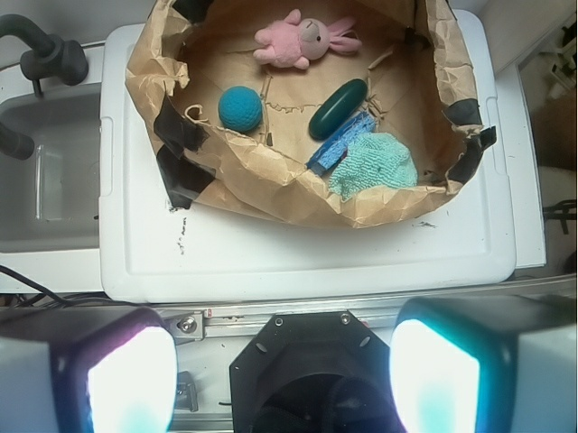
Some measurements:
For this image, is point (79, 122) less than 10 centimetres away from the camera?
no
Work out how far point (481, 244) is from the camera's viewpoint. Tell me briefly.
Around 30.1 centimetres.
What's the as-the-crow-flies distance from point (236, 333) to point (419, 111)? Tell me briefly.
Around 28.2 centimetres.
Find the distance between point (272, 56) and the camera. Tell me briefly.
Its depth is about 28.6 centimetres.
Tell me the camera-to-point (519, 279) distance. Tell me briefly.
I'd estimate 30.4 centimetres.
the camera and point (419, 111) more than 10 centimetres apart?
yes
